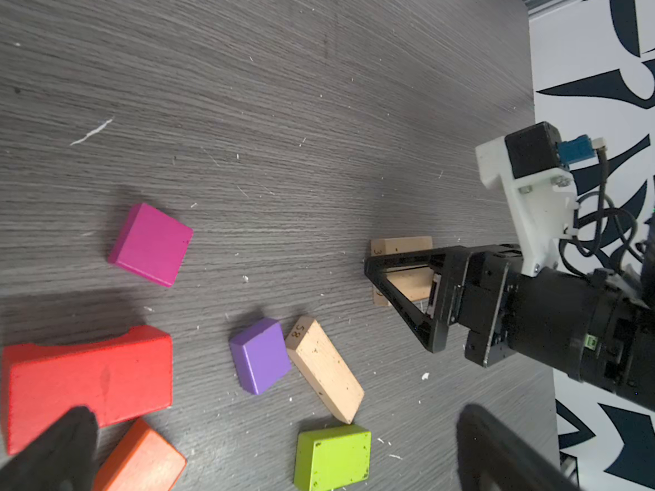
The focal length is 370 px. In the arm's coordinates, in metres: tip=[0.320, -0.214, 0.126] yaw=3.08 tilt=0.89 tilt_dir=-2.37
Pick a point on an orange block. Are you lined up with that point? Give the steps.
Orange block: at (135, 480)
Spot straight below the gripper: (142, 368)
Offset right in the picture ≈ 0.004 m
Offset up in the picture ≈ -0.048 m
Picture right, in the arm's axes = (cos(yaw), sin(yaw)) = (cos(3.08), sin(3.08)) = (-0.998, 0.062)
Picture up, in the arm's axes = (-sin(yaw), cos(yaw)) = (-0.062, -0.998)
Move = offset right × picture right + offset up × picture up = 0.004 × (-0.998, 0.062) + (-0.048) × (-0.062, -0.998) = (-0.001, 0.048) m
New position = tip + move = (0.320, -0.214) + (-0.001, 0.048) = (0.319, -0.166) m
Length of the move = √((-0.001)² + 0.048²) = 0.048 m
Lined up (within 0.02 m)? 0.048 ≥ 0.02, so no
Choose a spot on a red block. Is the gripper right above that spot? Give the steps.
Red block: at (89, 377)
Spot straight below the gripper: (142, 368)
Offset right in the picture ≈ -0.021 m
Offset up in the picture ≈ 0.000 m
Picture right, in the arm's axes = (cos(yaw), sin(yaw)) = (cos(3.08), sin(3.08)) = (-0.998, 0.062)
Picture up, in the arm's axes = (-sin(yaw), cos(yaw)) = (-0.062, -0.998)
Move = offset right × picture right + offset up × picture up = -0.021 × (-0.998, 0.062) + 0.000 × (-0.062, -0.998) = (0.021, -0.001) m
New position = tip + move = (0.320, -0.214) + (0.021, -0.001) = (0.341, -0.215) m
Length of the move = √(0.021² + (-0.001)²) = 0.021 m
Lined up (within 0.02 m)? 0.021 ≥ 0.02, so no
